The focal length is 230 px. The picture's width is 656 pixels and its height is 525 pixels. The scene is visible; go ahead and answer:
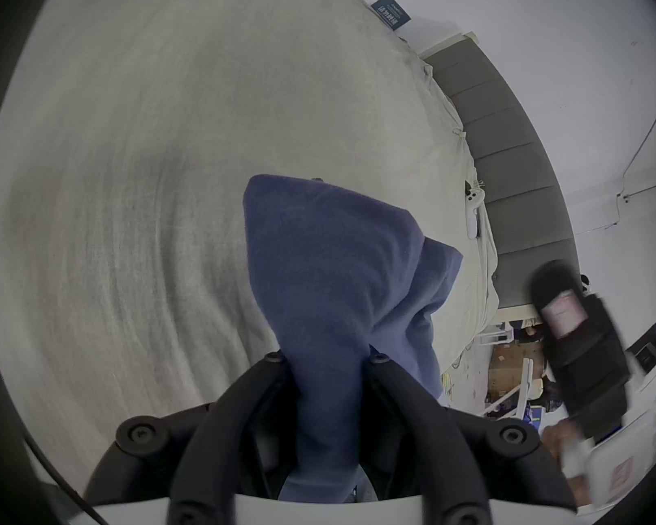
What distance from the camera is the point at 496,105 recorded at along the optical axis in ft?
1.728

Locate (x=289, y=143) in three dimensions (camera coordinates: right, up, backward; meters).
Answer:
(-0.030, 0.092, -0.162)

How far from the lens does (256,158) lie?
14.1 cm

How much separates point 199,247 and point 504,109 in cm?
93.0

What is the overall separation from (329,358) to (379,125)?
29.0 centimetres

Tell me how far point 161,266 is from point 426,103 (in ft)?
2.140

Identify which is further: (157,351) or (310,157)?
(310,157)

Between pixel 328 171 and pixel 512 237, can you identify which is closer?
pixel 328 171

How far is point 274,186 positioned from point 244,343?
8.9 cm

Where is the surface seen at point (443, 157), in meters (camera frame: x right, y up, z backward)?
(0.256, 0.228, -0.433)

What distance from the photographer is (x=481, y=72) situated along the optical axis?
54.5 cm

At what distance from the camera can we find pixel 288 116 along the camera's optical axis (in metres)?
0.163

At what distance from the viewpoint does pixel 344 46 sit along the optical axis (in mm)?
248

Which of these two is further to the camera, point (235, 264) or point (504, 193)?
point (504, 193)

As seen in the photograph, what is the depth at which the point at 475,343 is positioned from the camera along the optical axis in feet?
7.030

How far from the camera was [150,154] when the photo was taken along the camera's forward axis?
91 millimetres

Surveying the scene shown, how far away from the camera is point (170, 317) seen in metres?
0.097

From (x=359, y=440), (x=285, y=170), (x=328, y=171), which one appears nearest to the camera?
(x=359, y=440)

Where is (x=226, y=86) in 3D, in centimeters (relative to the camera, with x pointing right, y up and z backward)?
(-7.5, 12.7, -12.4)

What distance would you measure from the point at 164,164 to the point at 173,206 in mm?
25

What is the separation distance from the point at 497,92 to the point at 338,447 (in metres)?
1.007

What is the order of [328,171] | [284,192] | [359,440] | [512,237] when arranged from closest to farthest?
[359,440] < [284,192] < [328,171] < [512,237]

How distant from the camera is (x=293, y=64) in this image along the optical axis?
17.2 centimetres
